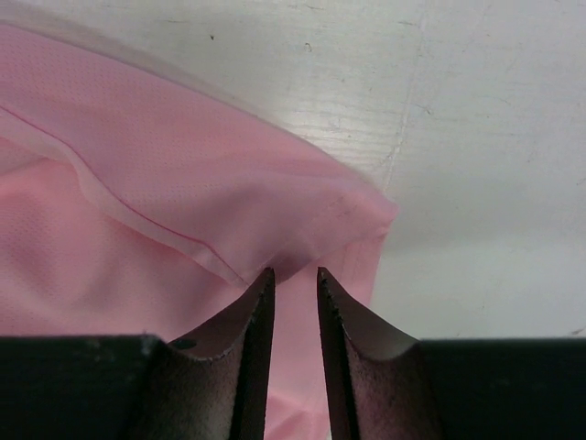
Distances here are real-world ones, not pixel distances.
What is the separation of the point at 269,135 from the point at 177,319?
0.090 meters

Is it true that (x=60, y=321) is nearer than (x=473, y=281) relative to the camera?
Yes

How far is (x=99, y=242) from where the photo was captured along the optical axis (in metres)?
0.136

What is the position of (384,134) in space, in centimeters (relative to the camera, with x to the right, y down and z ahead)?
(3.6, -3.9, 15.3)

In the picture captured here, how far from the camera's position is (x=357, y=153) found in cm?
15.5

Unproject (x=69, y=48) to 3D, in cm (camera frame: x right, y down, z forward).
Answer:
(-7.5, -5.7, 11.5)

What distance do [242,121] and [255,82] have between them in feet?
0.050

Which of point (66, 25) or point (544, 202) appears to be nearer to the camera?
point (66, 25)

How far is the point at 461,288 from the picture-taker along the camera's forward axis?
21.0cm

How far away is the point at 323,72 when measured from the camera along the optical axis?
136mm

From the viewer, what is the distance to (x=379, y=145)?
15.5 cm

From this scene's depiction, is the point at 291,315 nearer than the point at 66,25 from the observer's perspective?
No

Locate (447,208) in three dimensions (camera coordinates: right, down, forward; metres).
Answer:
(0.073, -0.009, 0.180)

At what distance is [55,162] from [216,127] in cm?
5.8

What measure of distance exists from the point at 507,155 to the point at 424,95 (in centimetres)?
5.7

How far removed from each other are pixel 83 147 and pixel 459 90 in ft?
0.483

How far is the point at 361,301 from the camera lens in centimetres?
19.3

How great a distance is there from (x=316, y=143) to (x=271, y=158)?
0.020 m

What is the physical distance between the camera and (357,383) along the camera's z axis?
6.2cm

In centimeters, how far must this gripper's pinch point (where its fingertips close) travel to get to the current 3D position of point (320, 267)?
2.6

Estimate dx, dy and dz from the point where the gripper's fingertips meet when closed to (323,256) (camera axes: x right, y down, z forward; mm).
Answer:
(12, -4, 20)

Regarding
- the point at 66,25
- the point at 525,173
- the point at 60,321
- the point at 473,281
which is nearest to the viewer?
the point at 66,25

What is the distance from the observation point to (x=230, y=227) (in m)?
0.148

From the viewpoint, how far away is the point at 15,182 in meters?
0.125

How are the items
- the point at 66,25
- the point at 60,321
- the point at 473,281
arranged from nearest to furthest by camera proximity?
the point at 66,25 < the point at 60,321 < the point at 473,281

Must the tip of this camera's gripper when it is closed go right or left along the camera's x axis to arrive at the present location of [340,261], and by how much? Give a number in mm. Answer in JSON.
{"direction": "right", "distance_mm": 21}

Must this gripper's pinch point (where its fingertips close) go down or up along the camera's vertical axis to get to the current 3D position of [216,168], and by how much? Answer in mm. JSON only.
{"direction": "up", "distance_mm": 40}
